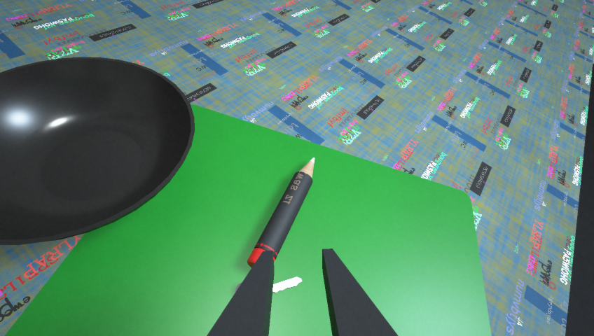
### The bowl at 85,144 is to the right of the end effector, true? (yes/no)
No

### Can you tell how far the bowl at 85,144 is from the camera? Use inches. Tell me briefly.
9.6 inches or so.

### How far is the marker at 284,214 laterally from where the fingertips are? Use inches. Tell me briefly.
Estimate: 0.3 inches to the left.

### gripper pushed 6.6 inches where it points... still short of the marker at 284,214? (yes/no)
No

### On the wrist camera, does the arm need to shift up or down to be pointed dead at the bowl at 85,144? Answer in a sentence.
Shift up.

